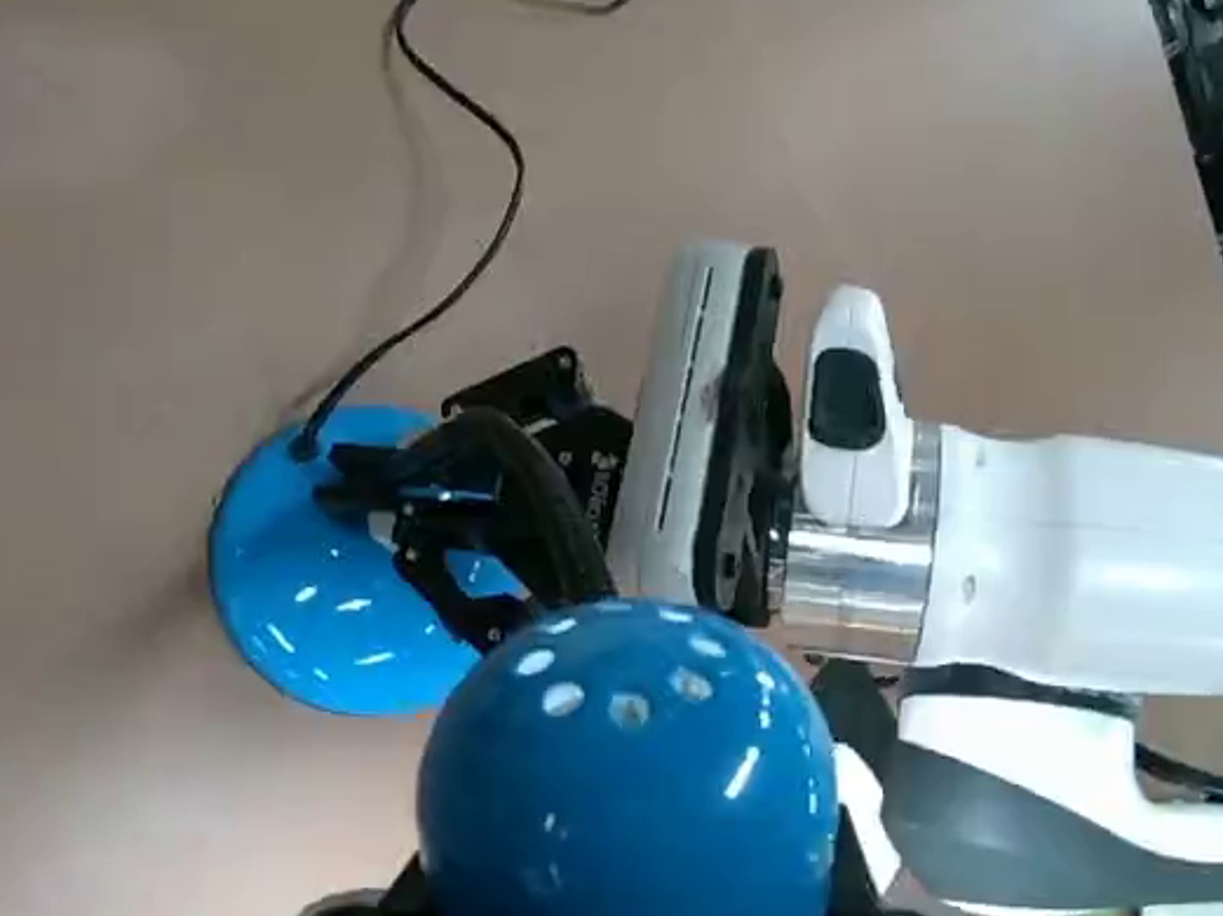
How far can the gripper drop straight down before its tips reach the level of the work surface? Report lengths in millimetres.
284 millimetres
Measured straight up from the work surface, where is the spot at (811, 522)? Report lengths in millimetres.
216 millimetres
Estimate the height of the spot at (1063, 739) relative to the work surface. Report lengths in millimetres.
235 millimetres
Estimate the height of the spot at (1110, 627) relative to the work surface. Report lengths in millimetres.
280 millimetres
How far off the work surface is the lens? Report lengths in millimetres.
411 millimetres
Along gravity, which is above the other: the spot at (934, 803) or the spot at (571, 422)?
the spot at (934, 803)
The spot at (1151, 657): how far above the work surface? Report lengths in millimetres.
286 millimetres
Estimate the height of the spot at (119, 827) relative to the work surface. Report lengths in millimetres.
0 millimetres
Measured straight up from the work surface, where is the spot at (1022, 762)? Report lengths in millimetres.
224 millimetres
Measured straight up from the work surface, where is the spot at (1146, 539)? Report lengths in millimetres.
291 millimetres
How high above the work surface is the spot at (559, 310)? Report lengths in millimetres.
0 millimetres
